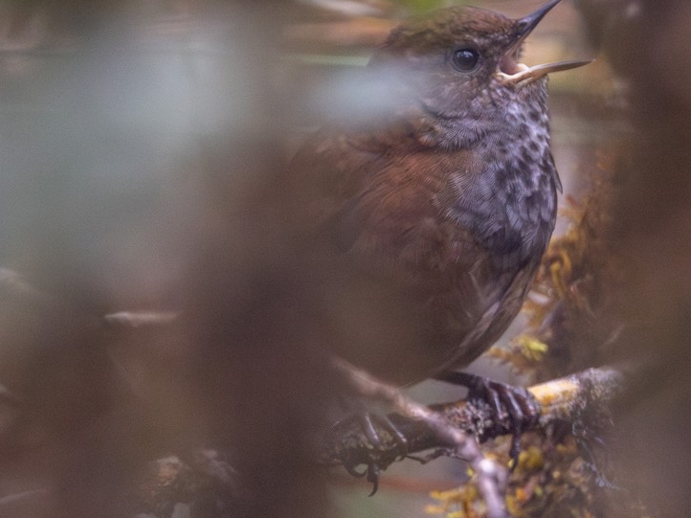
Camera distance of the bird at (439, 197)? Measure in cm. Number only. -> 32.7
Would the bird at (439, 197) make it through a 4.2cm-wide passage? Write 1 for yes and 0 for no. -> 0
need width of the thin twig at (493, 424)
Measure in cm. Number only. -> 0.9
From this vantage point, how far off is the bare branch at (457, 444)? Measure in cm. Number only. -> 25.7
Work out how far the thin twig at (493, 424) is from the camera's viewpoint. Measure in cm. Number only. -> 32.7
